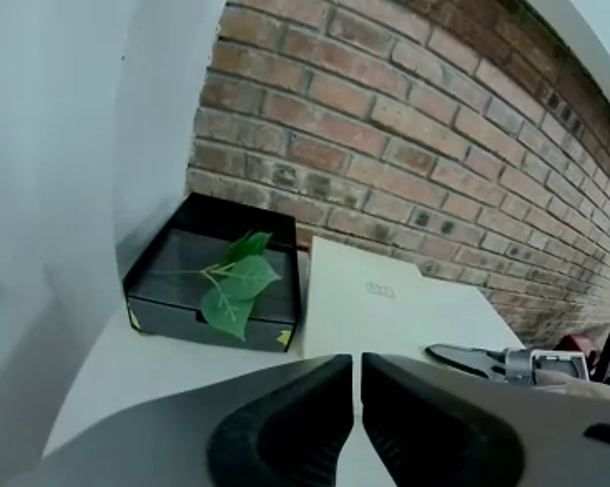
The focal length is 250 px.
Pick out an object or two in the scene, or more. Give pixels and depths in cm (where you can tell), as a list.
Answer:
- board (381, 308)
- brick wall (459, 143): 46.8 cm

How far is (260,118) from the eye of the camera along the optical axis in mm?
442

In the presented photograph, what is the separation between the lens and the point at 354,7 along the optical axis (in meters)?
0.34

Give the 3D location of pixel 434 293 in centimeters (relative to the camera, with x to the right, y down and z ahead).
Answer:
(33.0, 13.4, 58.6)

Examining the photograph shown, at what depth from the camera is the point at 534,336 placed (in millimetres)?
934

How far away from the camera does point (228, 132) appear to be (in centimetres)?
45.3

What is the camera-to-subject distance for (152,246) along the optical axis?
340 mm

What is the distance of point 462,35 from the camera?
13.81 inches

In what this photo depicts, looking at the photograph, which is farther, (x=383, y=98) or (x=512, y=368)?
(x=383, y=98)

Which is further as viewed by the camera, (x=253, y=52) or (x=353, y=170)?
(x=353, y=170)

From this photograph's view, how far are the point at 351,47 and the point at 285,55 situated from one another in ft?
0.40

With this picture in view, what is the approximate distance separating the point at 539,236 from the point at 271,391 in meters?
0.95

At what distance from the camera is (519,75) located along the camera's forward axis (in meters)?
0.38

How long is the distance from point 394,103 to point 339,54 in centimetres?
14.3

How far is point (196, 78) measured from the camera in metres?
0.39

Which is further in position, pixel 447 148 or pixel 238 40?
pixel 447 148

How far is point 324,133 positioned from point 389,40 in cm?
22.1

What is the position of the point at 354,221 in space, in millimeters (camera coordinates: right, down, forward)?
(111, -49, 555)
